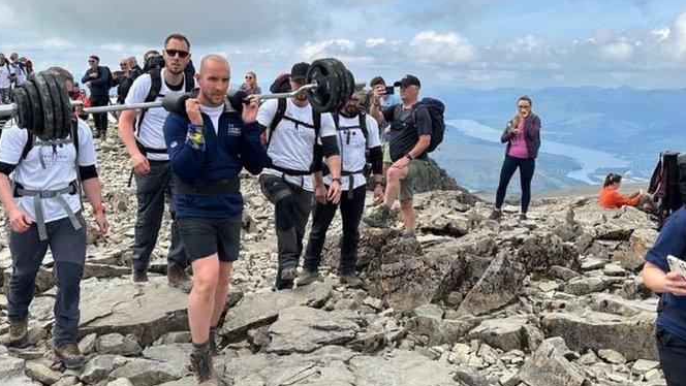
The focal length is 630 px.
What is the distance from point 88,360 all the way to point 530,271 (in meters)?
6.62

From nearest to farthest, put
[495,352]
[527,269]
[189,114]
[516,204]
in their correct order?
[189,114]
[495,352]
[527,269]
[516,204]

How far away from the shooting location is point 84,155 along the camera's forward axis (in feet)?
21.0

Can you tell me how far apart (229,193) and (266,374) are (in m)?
1.92

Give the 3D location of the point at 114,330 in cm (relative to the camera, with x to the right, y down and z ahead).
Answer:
(-265, 160, 719)

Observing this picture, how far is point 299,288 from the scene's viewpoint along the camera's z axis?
885cm

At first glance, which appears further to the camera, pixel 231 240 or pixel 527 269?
pixel 527 269

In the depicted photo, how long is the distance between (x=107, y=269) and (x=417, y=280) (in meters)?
4.64

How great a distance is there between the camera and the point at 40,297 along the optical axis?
27.4ft

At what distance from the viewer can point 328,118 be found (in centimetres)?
835

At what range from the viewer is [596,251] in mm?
11434

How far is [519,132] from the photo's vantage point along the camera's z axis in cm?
1331

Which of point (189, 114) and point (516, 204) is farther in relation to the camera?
point (516, 204)

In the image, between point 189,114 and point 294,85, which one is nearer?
point 189,114

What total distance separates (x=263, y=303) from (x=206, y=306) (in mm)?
2585

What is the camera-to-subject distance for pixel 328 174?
28.5 ft

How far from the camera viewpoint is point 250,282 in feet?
32.7

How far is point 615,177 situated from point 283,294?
426 inches

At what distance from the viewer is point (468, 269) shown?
371 inches

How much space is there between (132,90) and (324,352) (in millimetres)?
3973

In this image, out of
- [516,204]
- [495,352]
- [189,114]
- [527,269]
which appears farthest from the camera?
[516,204]

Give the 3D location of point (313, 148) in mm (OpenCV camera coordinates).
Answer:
(-398, -601, 8387)

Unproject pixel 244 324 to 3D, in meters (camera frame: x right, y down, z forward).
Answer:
(-1.21, 1.61, 7.67)
